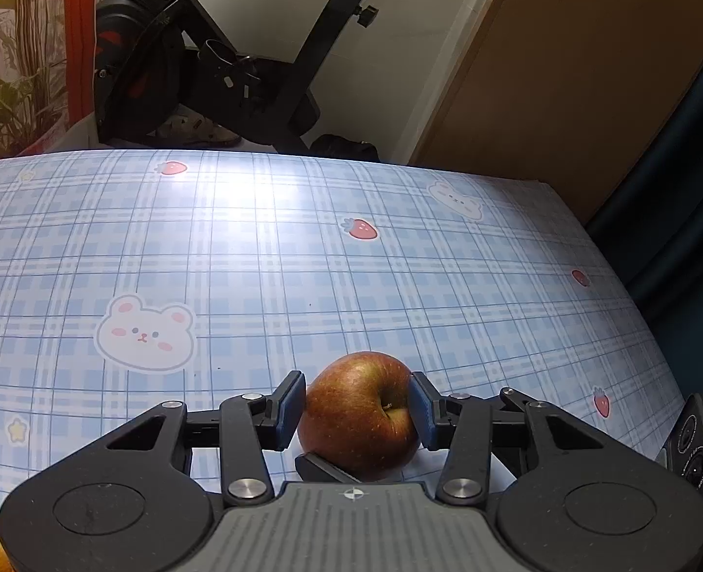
How far from the camera would you say point (425, 207) is?
Roughly 35 cm.
How far from the camera would you say point (223, 396) is?
Roughly 19 cm.
How far from the camera would you say point (439, 108) is?
Roughly 47 cm.
How far from the camera would you say point (106, 386) is?
Roughly 17 cm.
How far from the camera would you say point (592, 336) is?
Roughly 31 cm.
